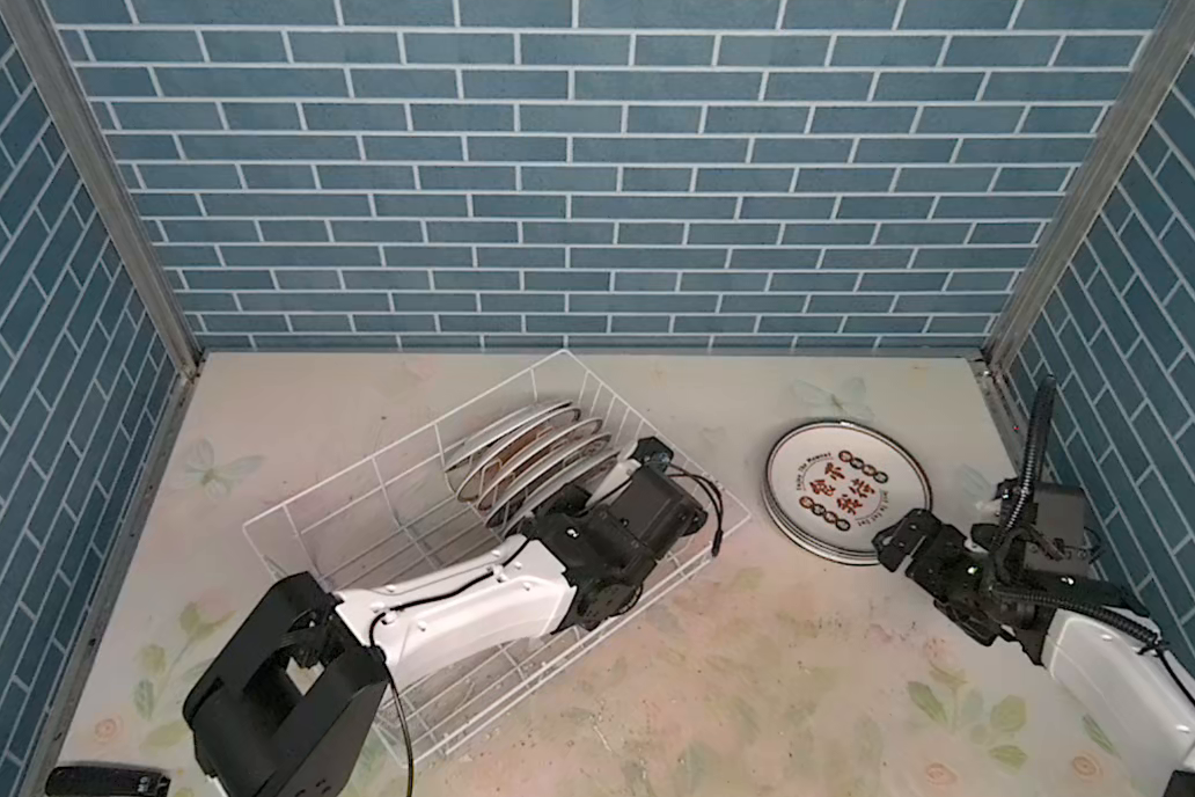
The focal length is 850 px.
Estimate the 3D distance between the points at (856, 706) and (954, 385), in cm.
53.4
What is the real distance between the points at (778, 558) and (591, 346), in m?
0.436
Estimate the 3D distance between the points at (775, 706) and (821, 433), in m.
0.355
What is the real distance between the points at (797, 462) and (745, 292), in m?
0.266
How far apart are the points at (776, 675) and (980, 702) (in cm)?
21.4
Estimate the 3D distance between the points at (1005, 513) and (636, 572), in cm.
31.7
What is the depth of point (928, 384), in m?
1.219
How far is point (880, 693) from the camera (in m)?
0.916
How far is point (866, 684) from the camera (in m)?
0.927
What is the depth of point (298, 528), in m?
0.954
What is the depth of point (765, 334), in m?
1.261
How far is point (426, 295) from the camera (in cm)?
118.6
